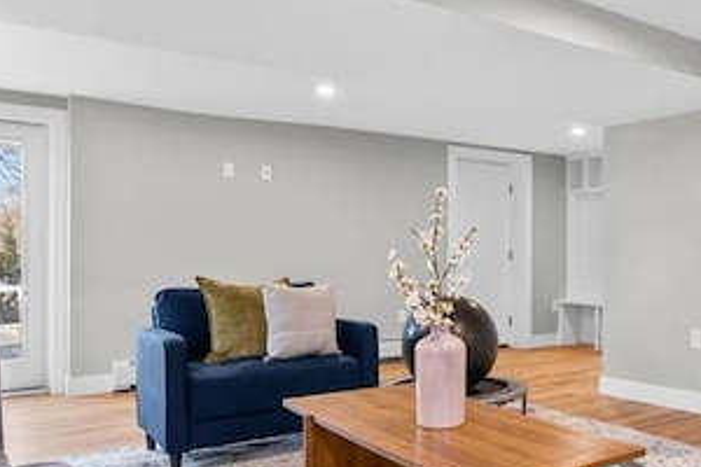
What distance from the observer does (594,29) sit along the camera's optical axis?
10.6 ft

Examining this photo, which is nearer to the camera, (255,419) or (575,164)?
(255,419)

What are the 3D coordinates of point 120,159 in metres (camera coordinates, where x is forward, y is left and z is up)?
(5.64, 1.60, 0.52)

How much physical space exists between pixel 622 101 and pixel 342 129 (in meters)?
2.84

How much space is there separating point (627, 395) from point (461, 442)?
10.6 ft

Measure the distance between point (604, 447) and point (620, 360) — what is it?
3184 mm

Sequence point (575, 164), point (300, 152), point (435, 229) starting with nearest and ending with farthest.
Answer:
point (435, 229)
point (300, 152)
point (575, 164)

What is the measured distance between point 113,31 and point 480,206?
4524 millimetres

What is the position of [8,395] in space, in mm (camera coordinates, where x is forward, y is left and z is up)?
(5453, 2271, -1125)

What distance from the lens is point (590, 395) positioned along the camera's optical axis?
16.0 ft

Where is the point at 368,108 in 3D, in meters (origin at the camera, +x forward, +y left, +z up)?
(5.53, -0.17, 0.95)

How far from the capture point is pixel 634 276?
4.80m

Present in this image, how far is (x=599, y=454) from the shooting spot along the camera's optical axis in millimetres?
1865

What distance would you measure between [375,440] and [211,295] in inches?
75.2

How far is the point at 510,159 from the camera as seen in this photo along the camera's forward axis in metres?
7.32

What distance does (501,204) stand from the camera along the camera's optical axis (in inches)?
289

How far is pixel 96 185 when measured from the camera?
18.2 ft

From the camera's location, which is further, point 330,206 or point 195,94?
point 330,206

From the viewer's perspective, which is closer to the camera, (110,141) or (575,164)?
(110,141)

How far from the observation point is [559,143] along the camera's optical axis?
22.0 ft

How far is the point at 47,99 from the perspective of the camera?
219 inches

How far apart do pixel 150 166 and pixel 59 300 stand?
1.13m

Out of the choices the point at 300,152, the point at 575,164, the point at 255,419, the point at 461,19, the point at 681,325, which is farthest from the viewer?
the point at 575,164
